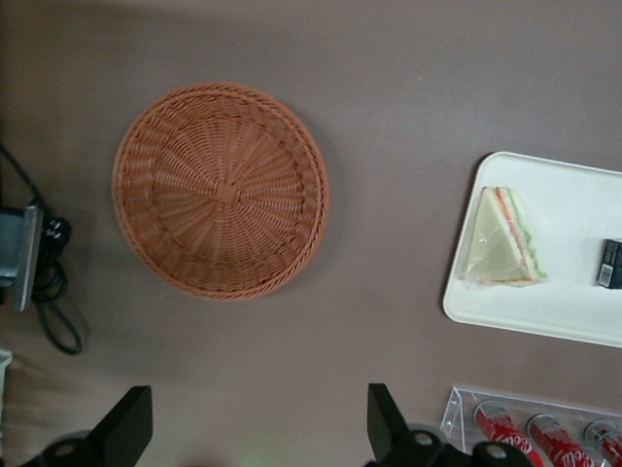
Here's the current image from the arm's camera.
- measured distance the point at (448, 338) to the point at (248, 152) (centimetres): 42.9
- the point at (248, 152) depth value (centimetres): 53.3
- the point at (448, 338) depth value (centimetres): 61.1
